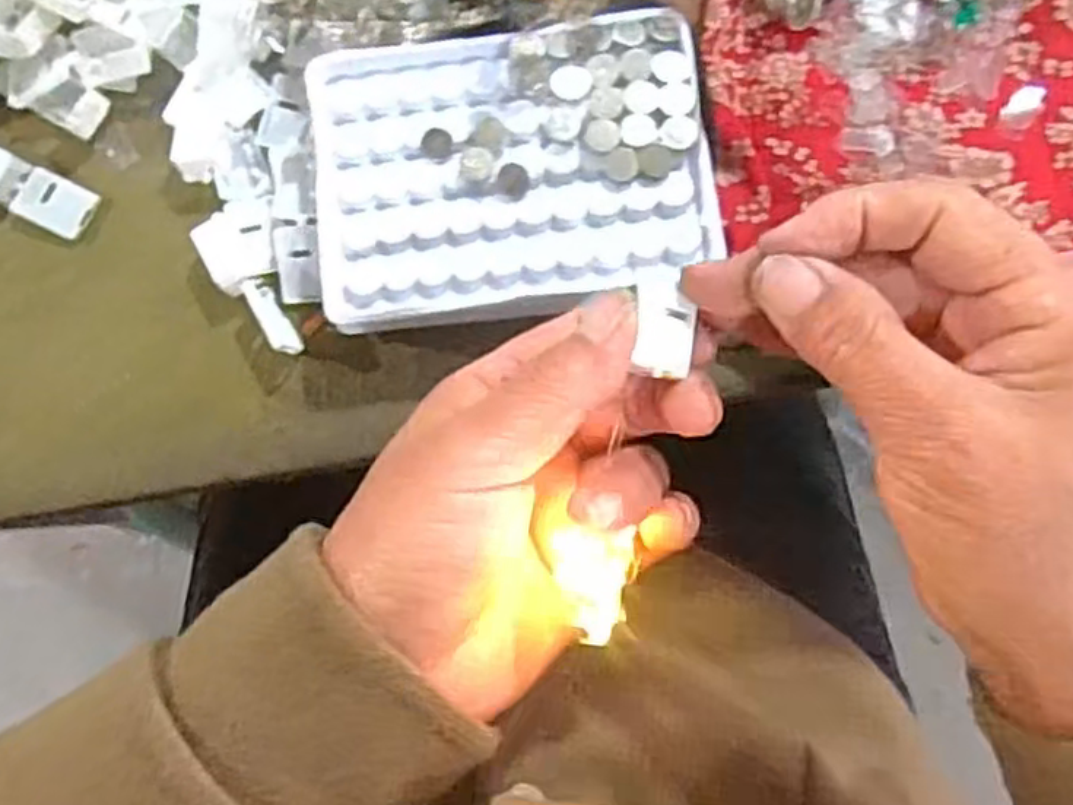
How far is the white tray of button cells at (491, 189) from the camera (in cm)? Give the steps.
Opposite edges: (316, 205), (710, 148)
True size ≈ 13.2 cm
Size in pixels = √((710 - 316)² + (205 - 148)²) = 398 px
Focal length ≈ 960 px
Distance from the camera = focal length · true size / size in pixels = 960 · 13.2 / 398 = 31.8 cm
